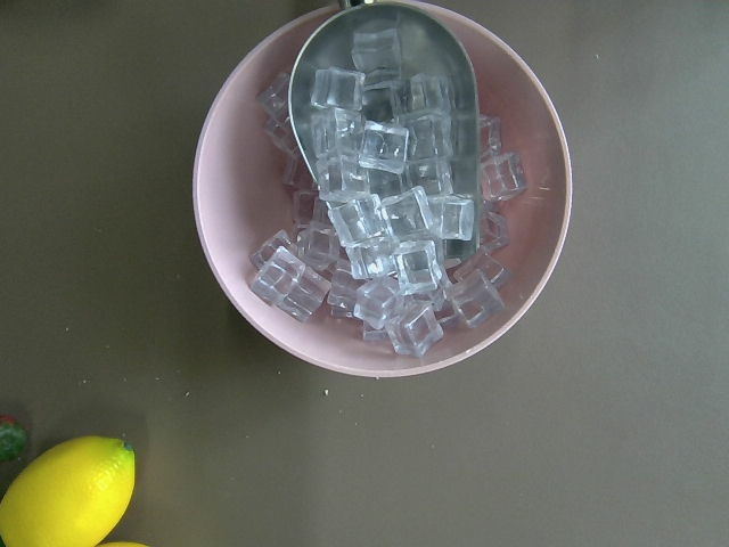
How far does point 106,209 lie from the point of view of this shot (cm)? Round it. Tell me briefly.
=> Depth: 37 centimetres.
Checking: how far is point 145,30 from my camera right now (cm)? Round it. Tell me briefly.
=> Looks like 38 centimetres.
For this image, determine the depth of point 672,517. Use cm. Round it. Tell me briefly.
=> Approximately 37 centimetres.
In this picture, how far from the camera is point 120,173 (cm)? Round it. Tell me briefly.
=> Roughly 37 centimetres from the viewpoint.
